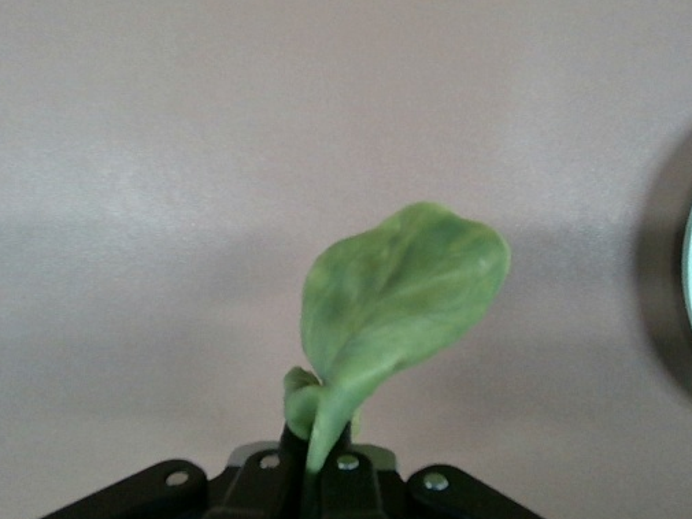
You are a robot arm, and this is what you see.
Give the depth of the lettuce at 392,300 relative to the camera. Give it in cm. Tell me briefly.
The lettuce at 392,300 appears at a camera distance of 15.2 cm.
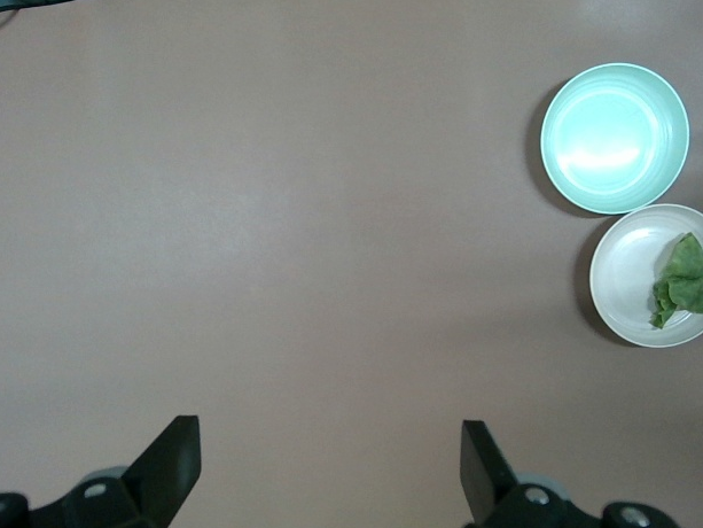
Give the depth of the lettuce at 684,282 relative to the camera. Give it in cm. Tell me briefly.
The lettuce at 684,282 appears at a camera distance of 58.9 cm.
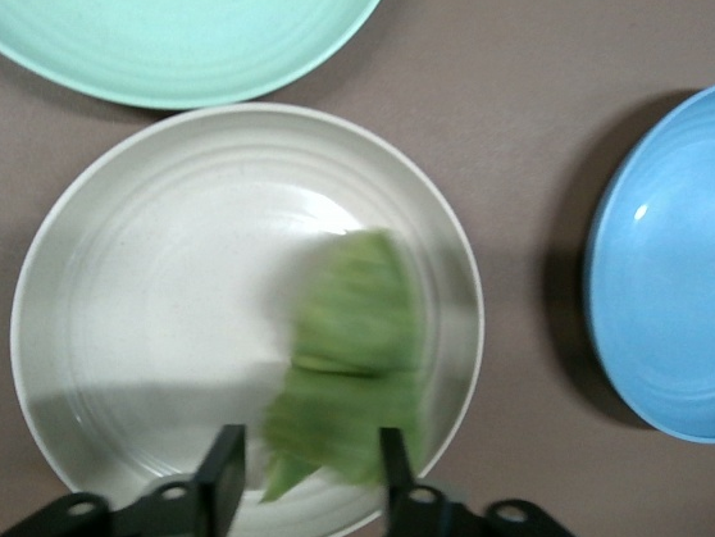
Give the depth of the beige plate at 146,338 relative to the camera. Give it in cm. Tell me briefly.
The beige plate at 146,338 appears at a camera distance of 21.0 cm.
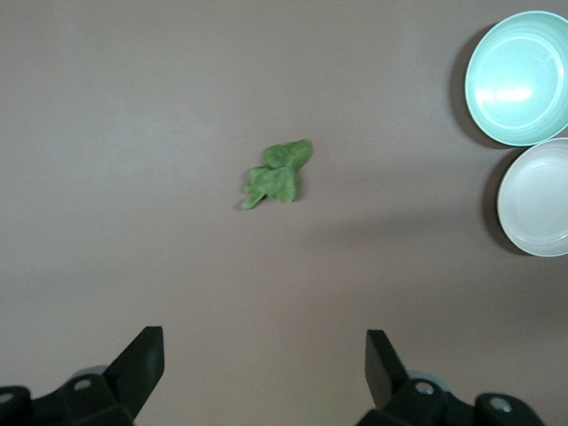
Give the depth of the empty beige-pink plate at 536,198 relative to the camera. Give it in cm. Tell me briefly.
The empty beige-pink plate at 536,198 appears at a camera distance of 57.9 cm.
